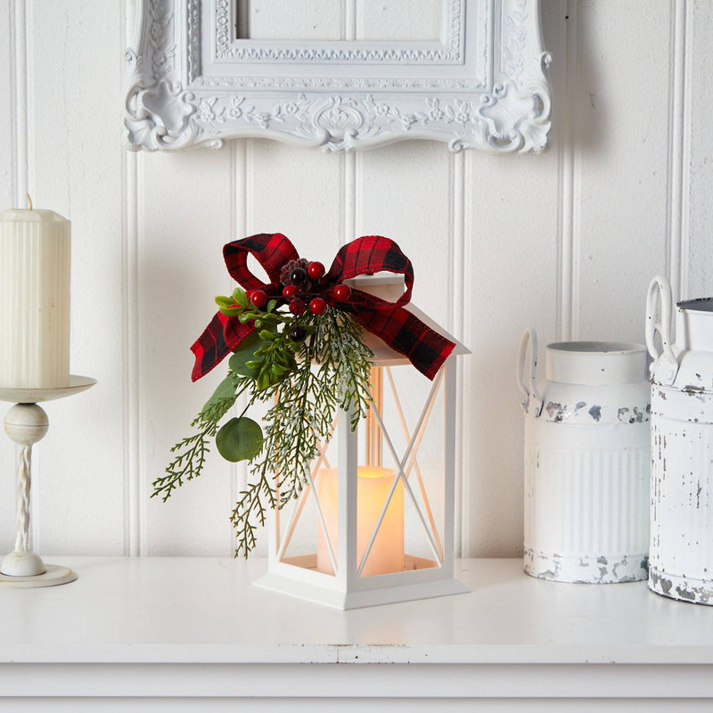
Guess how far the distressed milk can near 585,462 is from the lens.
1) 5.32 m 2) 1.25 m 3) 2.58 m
2)

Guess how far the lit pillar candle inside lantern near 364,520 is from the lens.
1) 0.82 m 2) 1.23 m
2)

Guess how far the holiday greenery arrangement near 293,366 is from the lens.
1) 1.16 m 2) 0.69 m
1)

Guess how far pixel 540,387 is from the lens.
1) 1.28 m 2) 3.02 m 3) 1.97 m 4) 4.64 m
1)

